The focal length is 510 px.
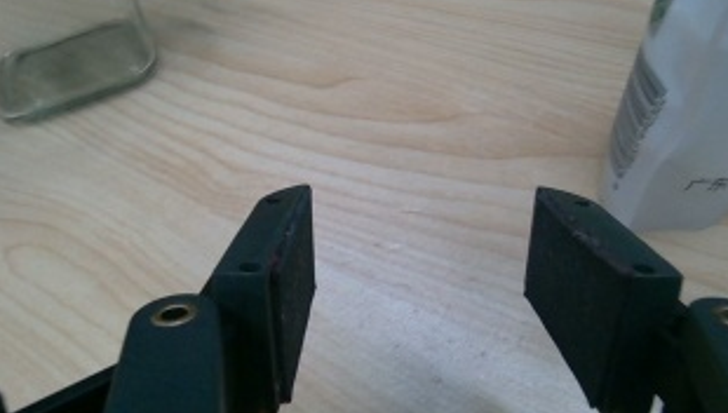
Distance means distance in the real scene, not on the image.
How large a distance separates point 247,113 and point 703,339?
17.5cm

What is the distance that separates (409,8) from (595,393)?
0.211 m

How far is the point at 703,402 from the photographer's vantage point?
0.199 ft

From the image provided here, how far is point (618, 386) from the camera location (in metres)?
0.076

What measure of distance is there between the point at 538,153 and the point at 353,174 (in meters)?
0.065

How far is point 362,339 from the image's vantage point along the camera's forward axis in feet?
0.448

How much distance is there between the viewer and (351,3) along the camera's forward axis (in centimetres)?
25.4

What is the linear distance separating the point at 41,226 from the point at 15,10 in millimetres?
77

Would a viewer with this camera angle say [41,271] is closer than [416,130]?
Yes

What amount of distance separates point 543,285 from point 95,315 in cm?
12.5

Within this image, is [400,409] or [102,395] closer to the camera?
[102,395]

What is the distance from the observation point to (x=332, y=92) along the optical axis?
20.8 cm

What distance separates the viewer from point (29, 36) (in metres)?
0.189

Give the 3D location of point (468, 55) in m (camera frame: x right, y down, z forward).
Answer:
(0.045, -0.065, 0.217)

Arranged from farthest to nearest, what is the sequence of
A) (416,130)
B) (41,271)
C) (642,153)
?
(416,130)
(41,271)
(642,153)

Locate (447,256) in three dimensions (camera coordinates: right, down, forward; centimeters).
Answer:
(2.5, 1.5, 15.1)

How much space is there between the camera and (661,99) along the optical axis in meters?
0.125

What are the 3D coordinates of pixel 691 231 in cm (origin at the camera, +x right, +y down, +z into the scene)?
(9.8, 0.7, 14.9)

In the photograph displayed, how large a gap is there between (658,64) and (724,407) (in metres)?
0.097

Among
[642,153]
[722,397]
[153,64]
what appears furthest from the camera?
[153,64]

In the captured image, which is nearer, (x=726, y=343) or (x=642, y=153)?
(x=726, y=343)

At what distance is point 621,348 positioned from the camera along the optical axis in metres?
0.074

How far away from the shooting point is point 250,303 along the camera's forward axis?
7.4 cm
